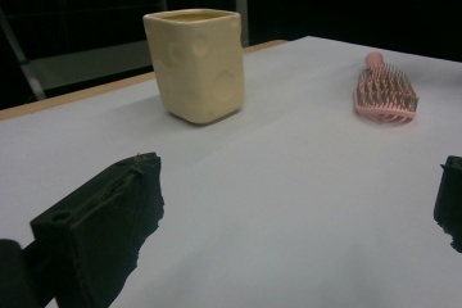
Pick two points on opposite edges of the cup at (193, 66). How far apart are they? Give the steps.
Physical span ~ 9.7 cm
Opposite edges: (154, 69), (243, 63)
Span in pixels = sqrt((243 - 154)**2 + (69 - 63)**2) = 89 px
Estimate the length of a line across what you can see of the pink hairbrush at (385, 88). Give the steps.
Physical span ~ 7.7 cm
Opposite edges: (359, 82), (416, 95)
Span in pixels = sqrt((416 - 359)**2 + (95 - 82)**2) = 58 px
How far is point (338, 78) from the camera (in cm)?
45.5
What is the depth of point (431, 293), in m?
0.159
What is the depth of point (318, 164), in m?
0.260
